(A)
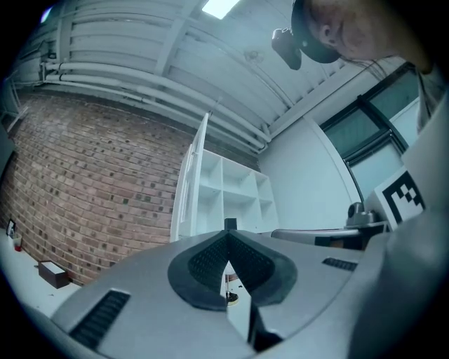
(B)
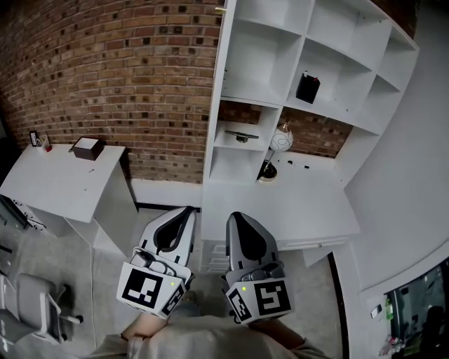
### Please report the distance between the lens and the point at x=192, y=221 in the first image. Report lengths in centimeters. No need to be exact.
I'd say 29 centimetres.

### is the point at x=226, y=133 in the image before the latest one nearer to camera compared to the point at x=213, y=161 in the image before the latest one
No.

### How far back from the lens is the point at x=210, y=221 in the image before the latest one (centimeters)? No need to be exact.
Looks like 79 centimetres.

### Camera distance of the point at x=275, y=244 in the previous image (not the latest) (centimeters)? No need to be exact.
I'd say 7 centimetres.

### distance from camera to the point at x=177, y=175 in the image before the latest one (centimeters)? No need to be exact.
94 centimetres from the camera.

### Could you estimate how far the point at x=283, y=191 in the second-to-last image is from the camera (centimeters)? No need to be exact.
Somewhere near 138 centimetres.

